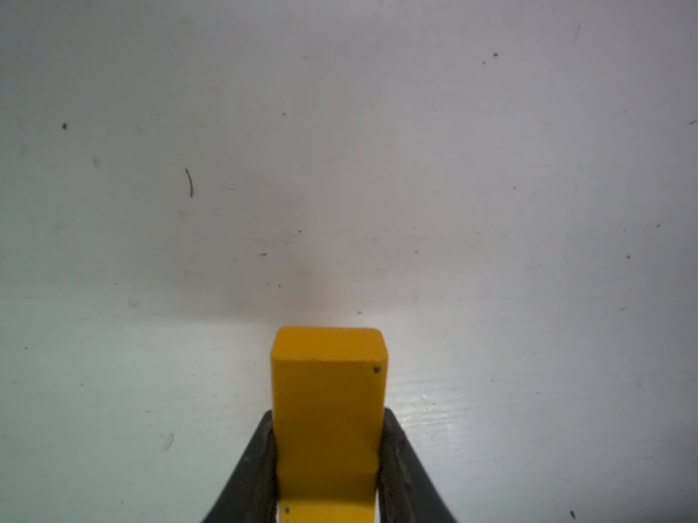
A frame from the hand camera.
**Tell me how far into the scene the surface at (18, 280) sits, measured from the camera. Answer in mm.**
Close to 109 mm.

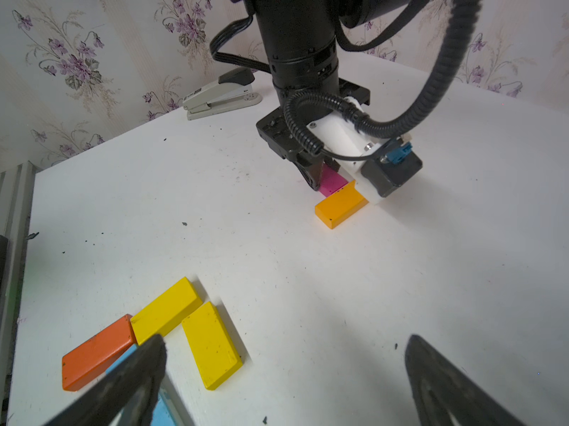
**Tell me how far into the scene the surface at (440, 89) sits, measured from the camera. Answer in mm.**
Close to 106 mm.

